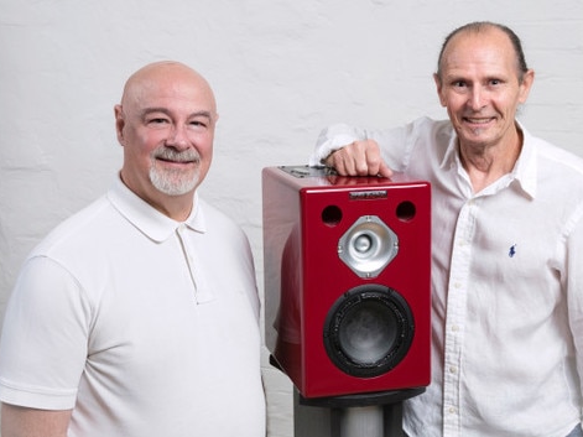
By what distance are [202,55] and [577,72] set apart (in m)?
0.93

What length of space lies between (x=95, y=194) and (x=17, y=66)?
1.29 ft

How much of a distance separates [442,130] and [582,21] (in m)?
0.79

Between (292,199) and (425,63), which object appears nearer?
(292,199)

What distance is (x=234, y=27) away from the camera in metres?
2.53

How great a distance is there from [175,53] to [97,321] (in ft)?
4.22

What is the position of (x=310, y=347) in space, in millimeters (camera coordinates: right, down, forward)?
(28, 191, 1487)

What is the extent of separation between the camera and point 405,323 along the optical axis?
4.94ft

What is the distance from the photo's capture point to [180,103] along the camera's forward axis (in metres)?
1.52

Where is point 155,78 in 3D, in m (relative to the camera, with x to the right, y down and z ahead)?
(-0.21, -0.21, 1.53)

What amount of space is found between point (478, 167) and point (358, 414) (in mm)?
446

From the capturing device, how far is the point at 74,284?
140 centimetres

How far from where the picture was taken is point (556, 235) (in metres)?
1.58

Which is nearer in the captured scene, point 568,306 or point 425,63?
point 568,306

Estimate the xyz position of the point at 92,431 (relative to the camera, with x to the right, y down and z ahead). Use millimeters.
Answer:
(-288, 308, 1459)

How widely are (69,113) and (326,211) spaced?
1358mm

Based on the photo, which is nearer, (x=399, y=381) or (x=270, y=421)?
(x=399, y=381)

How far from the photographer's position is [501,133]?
159cm

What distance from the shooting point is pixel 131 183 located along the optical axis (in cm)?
154

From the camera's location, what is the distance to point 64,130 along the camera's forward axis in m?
2.65

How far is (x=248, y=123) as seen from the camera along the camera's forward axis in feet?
8.39
